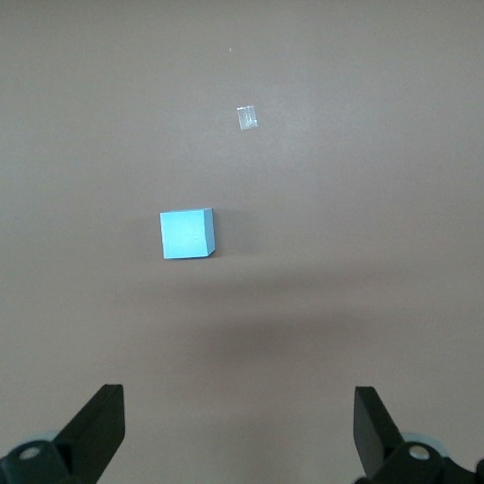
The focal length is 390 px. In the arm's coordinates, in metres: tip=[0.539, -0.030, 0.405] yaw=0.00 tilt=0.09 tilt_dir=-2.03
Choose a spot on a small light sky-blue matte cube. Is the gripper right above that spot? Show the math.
Small light sky-blue matte cube: pixel (187, 229)
Going straight down, the gripper lands at: (269, 241)
Gap right in the image ≈ -0.104 m
Gap up in the image ≈ 0.027 m
Image right, in the arm's axes = (cos(yaw), sin(yaw)) = (cos(0.00), sin(0.00)) = (1.000, 0.000)
Image up, in the arm's axes = (-sin(yaw), cos(yaw)) = (0.000, 1.000)
Move = gap right × image right + gap up × image up = -0.104 × (1.000, 0.000) + 0.027 × (0.000, 1.000) = (-0.104, 0.027) m
New position = tip + move = (0.539, -0.030) + (-0.104, 0.027) = (0.435, -0.003) m
Length of the move = √((-0.104)² + 0.027²) = 0.107 m
Lined up (within 0.02 m)? 0.107 ≥ 0.02, so no
